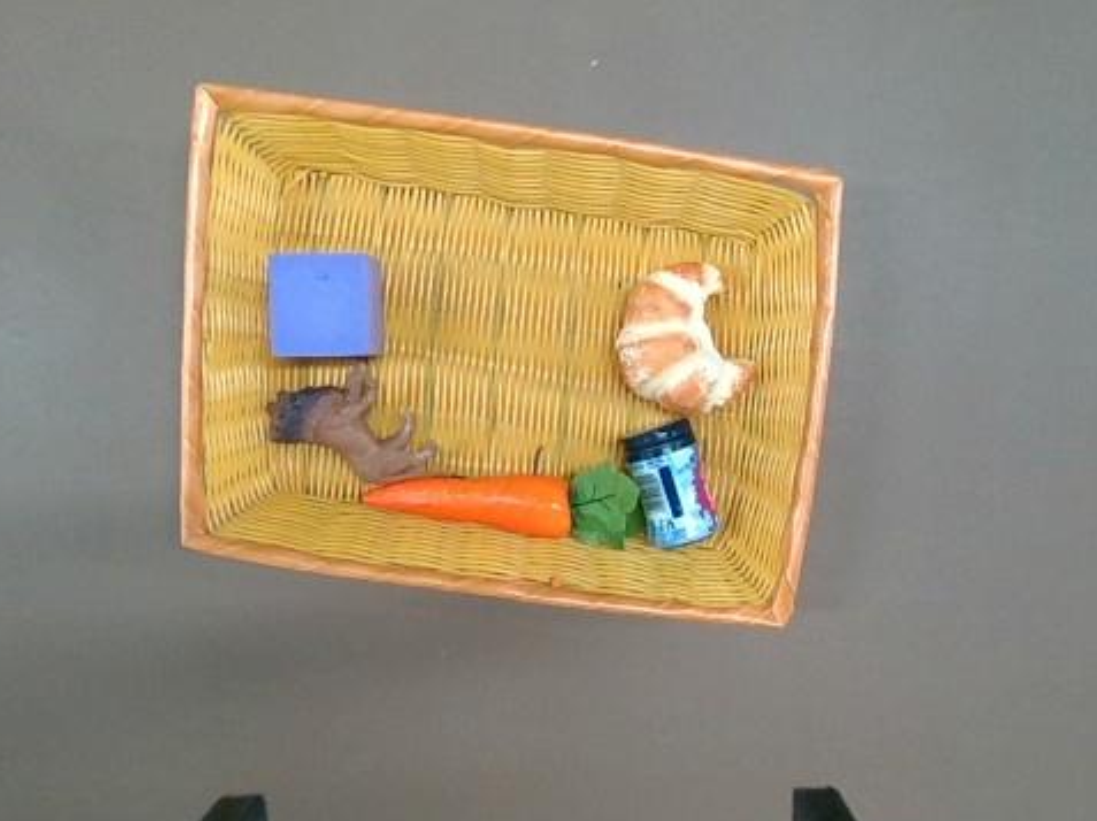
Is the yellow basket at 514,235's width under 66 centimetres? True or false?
true

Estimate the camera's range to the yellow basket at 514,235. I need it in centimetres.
59.2 centimetres

